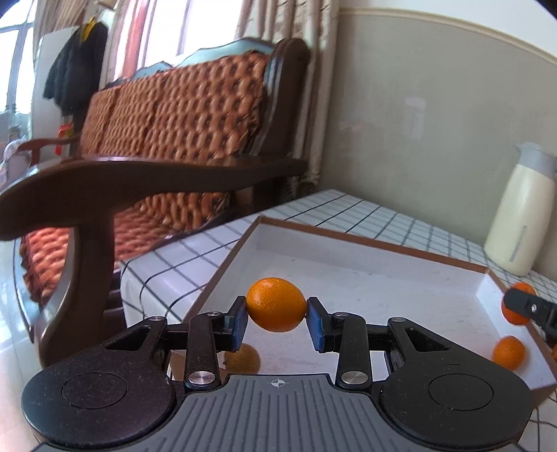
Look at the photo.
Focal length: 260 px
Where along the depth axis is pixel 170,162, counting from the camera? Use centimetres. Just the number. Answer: 33.2
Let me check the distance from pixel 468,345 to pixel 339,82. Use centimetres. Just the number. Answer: 68.1
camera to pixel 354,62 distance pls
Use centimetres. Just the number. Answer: 56.2
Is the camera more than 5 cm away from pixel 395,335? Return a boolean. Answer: True
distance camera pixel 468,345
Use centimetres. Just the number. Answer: 20.5
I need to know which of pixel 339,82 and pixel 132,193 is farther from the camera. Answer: pixel 339,82
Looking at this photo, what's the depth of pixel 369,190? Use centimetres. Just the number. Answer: 66.1
